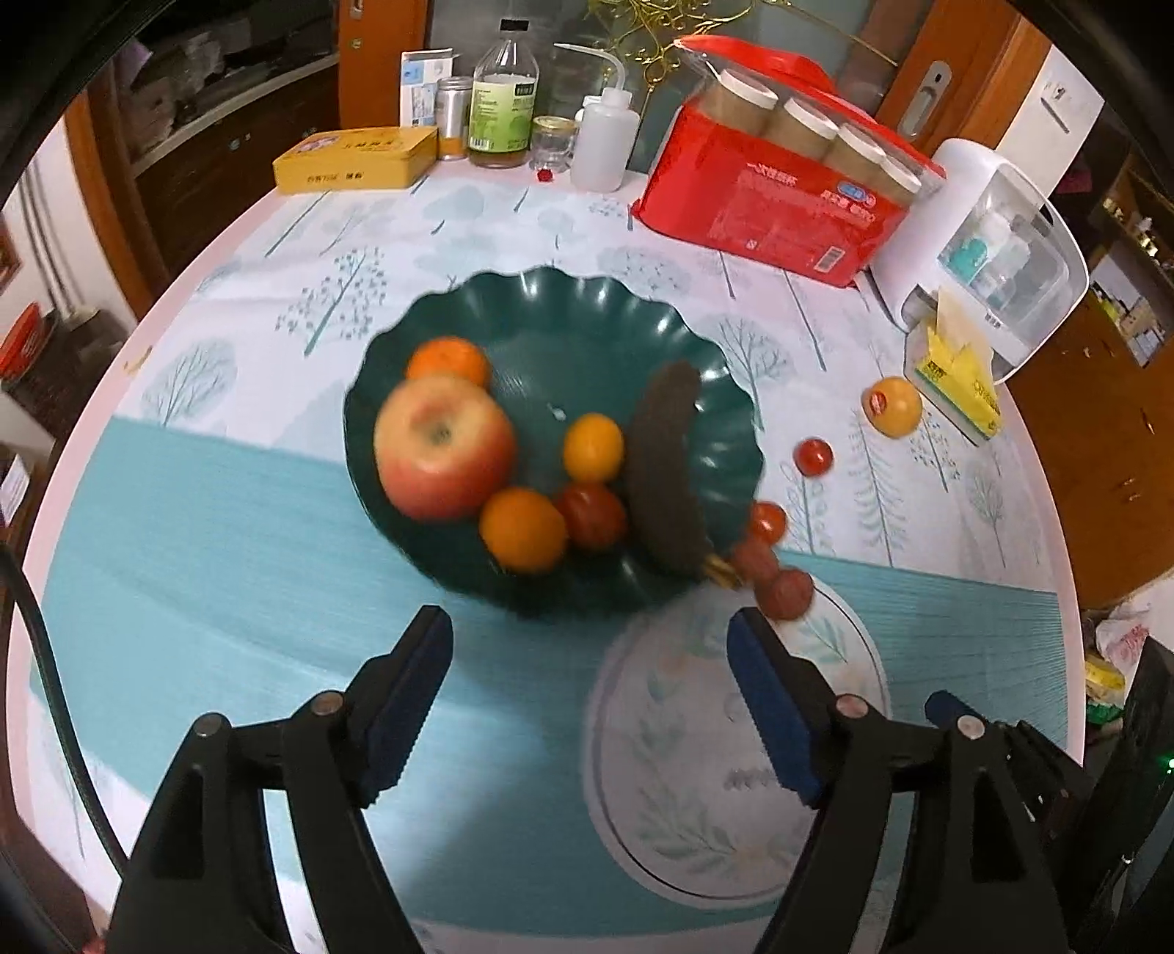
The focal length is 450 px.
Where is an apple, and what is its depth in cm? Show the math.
Pixel: (446, 445)
Edges: (433, 375), (457, 519)
Span in the image = sqrt((457 - 433)^2 + (519 - 375)^2) = 146 px
Real span: about 6.5 cm
Depth = focal length * real span / span in the image = 450 * 6.5 / 146 = 20.0 cm
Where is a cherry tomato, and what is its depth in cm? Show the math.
Pixel: (593, 511)
Edges: (579, 484), (608, 548)
Span in the image = sqrt((608 - 579)^2 + (548 - 484)^2) = 70 px
Real span: about 3.4 cm
Depth = focal length * real span / span in the image = 450 * 3.4 / 70 = 21.9 cm
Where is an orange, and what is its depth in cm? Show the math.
Pixel: (523, 528)
Edges: (496, 493), (551, 569)
Span in the image = sqrt((551 - 496)^2 + (569 - 493)^2) = 94 px
Real span: about 4.1 cm
Depth = focal length * real span / span in the image = 450 * 4.1 / 94 = 19.6 cm
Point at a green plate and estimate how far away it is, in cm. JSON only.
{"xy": [569, 346], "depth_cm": 29.4}
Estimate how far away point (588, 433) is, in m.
0.227
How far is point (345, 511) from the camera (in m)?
0.218
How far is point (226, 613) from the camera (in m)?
0.178
